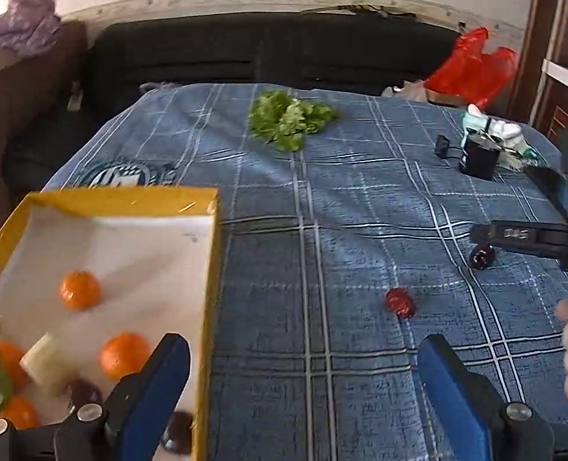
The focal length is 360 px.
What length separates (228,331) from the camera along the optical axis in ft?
0.876

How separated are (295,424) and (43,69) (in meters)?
1.631

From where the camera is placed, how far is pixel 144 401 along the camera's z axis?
7.7cm

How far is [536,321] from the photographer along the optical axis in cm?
26.9

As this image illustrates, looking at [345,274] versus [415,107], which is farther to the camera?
[415,107]

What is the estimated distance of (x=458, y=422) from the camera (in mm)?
70

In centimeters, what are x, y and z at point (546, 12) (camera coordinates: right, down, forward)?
(119.5, -103.7, 108.6)

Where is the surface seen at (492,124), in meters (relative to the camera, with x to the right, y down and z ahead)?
(0.319, -0.167, 0.469)

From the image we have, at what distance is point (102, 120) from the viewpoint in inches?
55.38

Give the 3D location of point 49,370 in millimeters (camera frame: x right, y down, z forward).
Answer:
(-164, 94, 194)

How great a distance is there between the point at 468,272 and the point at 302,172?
23.2cm

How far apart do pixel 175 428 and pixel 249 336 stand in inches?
3.85

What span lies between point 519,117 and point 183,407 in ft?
6.105

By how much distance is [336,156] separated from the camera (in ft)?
1.601

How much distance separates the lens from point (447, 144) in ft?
1.608

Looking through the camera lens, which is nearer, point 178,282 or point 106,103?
point 178,282

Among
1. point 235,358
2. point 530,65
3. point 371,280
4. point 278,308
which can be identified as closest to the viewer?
point 235,358

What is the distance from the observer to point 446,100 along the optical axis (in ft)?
3.808

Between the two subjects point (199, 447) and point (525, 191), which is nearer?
point (199, 447)

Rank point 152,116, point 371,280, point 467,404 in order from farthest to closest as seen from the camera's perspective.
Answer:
1. point 152,116
2. point 371,280
3. point 467,404

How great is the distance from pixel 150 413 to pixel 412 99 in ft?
4.148

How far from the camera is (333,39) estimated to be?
4.539ft

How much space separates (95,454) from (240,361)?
7.68 inches
